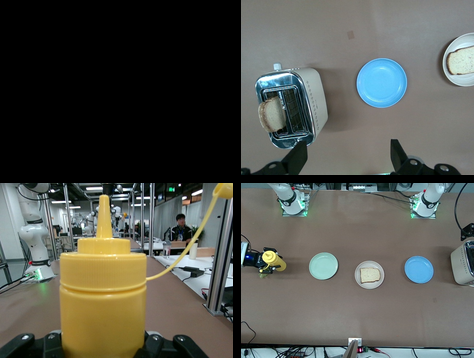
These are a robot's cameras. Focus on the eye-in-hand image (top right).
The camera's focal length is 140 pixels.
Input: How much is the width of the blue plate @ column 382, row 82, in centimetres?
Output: About 20 centimetres, judging by the image.
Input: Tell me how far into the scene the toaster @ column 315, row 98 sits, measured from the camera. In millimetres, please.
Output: Roughly 482 millimetres.
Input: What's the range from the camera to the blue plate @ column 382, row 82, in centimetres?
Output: About 58 centimetres from the camera.
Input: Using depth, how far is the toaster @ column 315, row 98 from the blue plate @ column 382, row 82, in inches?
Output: Approximately 10 inches.
